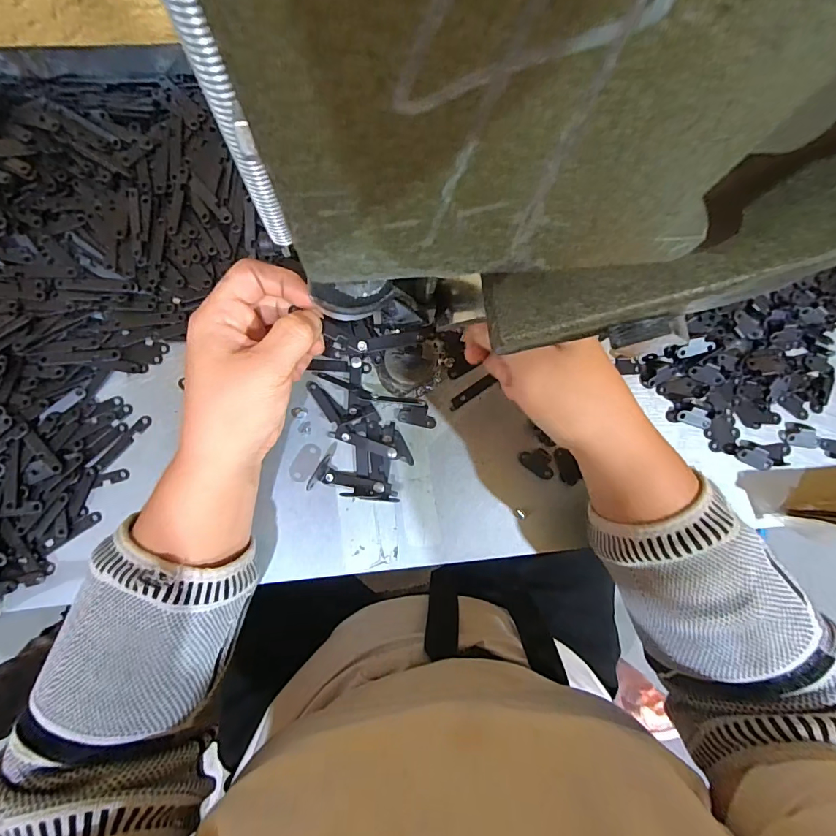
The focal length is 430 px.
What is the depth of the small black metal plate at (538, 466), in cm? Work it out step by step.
Edges: (518, 458), (552, 458)
True span: about 2.6 cm
Span in pixels = 552 - 518 = 34 px
Distance = focal length * true span / span in pixels = 430 * 2.6 / 34 = 32.9 cm
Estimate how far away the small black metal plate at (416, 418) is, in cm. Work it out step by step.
Edges: (397, 414), (436, 423)
True span: about 3.0 cm
Span in pixels = sqrt((436 - 397)^2 + (423 - 414)^2) = 40 px
Distance = focal length * true span / span in pixels = 430 * 3.0 / 40 = 32.2 cm
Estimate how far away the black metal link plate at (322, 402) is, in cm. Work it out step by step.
Edges: (311, 380), (340, 423)
True span: about 3.9 cm
Span in pixels = sqrt((340 - 311)^2 + (423 - 380)^2) = 52 px
Distance = focal length * true span / span in pixels = 430 * 3.9 / 52 = 32.2 cm
